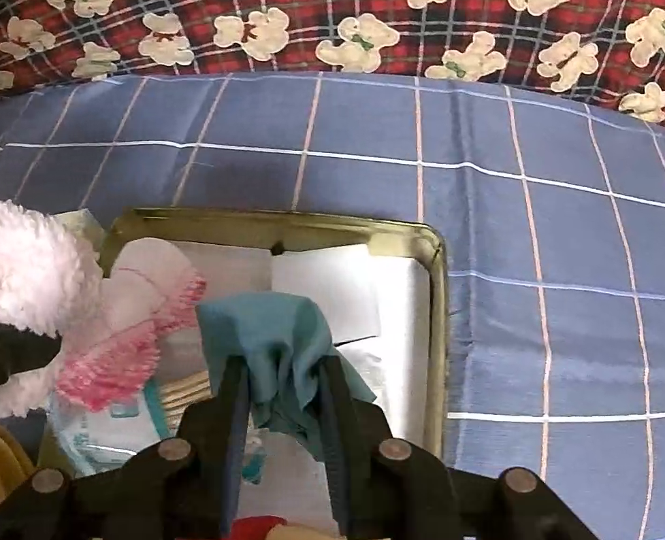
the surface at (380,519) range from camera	68 millimeters
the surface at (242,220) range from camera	240 millimeters
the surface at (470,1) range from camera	282 millimeters
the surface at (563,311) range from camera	253 millimeters
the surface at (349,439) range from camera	85 millimeters
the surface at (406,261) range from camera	255 millimeters
